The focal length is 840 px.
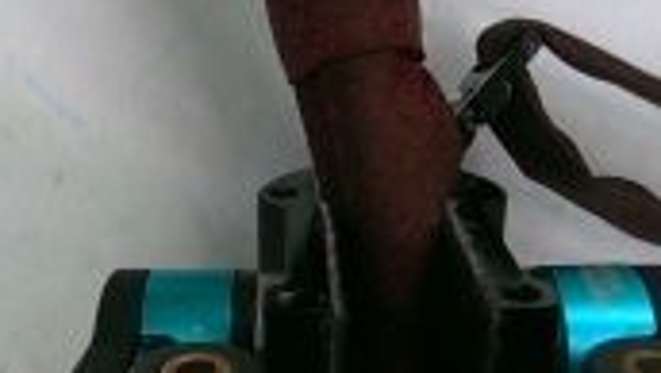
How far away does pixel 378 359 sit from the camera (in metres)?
0.086

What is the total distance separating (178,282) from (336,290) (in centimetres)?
1.7

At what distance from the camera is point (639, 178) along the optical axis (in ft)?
0.405

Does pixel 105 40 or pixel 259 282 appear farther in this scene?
pixel 105 40

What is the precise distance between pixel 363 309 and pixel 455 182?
17mm

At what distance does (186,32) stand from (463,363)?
61 mm

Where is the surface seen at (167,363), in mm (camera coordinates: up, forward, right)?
(-15, 71, -14)

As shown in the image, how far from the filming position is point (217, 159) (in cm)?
11.4

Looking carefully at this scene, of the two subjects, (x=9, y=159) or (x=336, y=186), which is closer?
(x=336, y=186)

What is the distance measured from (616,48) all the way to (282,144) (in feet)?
0.168

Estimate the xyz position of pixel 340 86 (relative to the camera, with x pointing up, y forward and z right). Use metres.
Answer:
(0.010, 0.086, 0.001)

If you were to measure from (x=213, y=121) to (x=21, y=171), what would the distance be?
0.027 metres

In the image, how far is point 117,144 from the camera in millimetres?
113

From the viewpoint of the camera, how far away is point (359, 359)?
8.7cm

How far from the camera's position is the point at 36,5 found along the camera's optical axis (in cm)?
11.3

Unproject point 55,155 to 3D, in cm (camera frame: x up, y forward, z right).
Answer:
(0.4, 11.1, -3.7)

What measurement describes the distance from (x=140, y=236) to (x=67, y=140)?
1.6cm

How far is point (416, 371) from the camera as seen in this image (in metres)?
0.086

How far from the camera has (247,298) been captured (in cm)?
8.4

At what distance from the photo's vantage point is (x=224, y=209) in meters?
0.114
